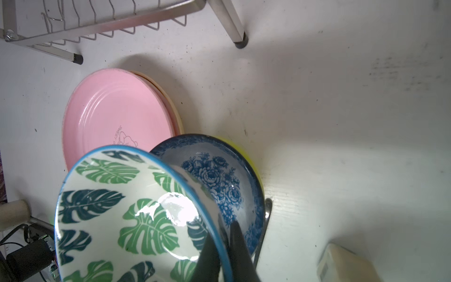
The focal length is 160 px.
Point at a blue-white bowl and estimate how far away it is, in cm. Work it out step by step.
Pixel: (199, 153)
Opposite edges: (179, 135), (262, 223)
Size in pixels = sqrt((262 - 179)^2 + (223 - 135)^2) = 121 px
Real size: about 9.4 cm
Distance = focal length * real size / size in pixels = 160 * 9.4 / 121 = 12.4 cm
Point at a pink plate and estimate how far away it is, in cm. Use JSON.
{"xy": [116, 112], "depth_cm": 23.5}
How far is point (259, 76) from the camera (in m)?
0.183
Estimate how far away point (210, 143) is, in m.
0.127
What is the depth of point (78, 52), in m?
0.292
